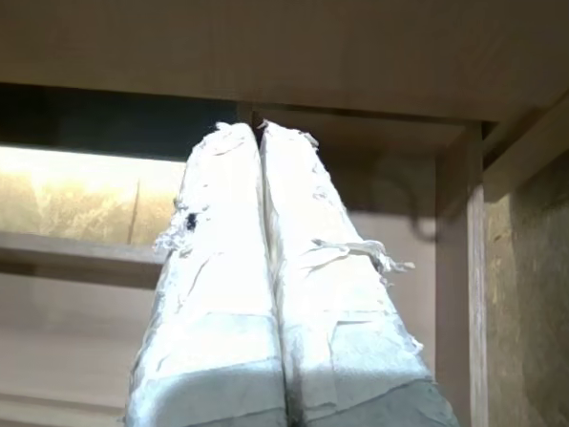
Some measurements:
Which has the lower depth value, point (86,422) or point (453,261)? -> point (86,422)
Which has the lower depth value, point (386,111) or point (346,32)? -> point (346,32)
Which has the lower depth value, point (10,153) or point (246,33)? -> point (246,33)
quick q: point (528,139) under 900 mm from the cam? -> yes
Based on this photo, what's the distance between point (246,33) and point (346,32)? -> 83 mm
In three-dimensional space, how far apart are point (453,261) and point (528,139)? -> 158 mm
